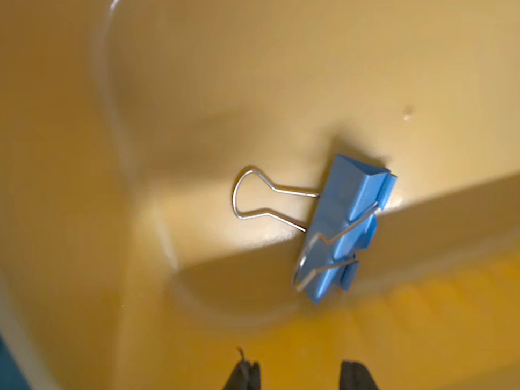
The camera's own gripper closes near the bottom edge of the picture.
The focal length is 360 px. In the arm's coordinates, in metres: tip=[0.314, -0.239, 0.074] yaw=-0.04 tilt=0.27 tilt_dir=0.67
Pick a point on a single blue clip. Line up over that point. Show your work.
Single blue clip: pixel (349, 224)
Going straight down, the gripper lands at: (273, 267)
Error right in the picture: about 0.028 m
Error up in the picture: about 0.020 m
Picture right, in the arm's axes = (cos(yaw), sin(yaw)) = (cos(-0.04), sin(-0.04)) = (0.999, -0.040)
Picture up, in the arm's axes = (-sin(yaw), cos(yaw)) = (0.040, 0.999)
Move = error right * picture right + error up * picture up = 0.028 * (0.999, -0.040) + 0.020 * (0.040, 0.999) = (0.029, 0.019) m
New position = tip + move = (0.314, -0.239) + (0.029, 0.019) = (0.343, -0.220) m
Length of the move = sqrt(0.029^2 + 0.019^2) = 0.035 m
Lined up before moving (within 0.02 m)? 0.035 >= 0.02, so no
